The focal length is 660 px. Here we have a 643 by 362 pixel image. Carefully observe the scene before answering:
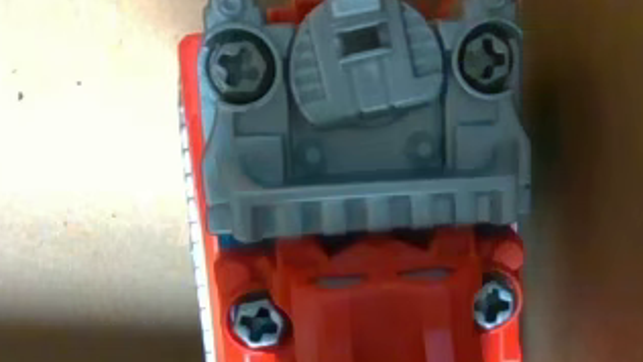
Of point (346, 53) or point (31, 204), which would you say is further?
point (31, 204)

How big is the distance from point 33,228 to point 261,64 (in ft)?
0.300

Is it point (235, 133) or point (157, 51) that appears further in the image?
point (157, 51)

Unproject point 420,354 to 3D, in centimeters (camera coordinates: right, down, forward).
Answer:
(1.6, 2.7, 10.1)

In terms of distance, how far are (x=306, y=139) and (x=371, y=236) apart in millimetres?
19

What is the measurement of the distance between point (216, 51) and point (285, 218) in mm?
28

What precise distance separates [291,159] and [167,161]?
0.068 m

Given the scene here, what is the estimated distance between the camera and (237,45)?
0.107m

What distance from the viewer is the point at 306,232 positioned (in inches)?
4.13

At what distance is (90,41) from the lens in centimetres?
16.3

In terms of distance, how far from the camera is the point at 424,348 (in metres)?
0.101

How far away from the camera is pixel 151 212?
0.168m

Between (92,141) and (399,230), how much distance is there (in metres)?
0.090

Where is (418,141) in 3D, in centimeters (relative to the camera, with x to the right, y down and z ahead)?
(1.6, -0.6, 10.8)

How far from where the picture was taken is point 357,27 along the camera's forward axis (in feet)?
0.347

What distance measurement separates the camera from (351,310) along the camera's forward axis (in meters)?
0.101

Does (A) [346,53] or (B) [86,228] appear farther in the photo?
(B) [86,228]

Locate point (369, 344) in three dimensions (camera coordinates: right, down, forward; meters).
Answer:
(0.008, 0.025, 0.101)

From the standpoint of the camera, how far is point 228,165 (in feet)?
0.349

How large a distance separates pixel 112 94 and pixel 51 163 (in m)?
0.022

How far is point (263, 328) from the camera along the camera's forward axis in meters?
0.107
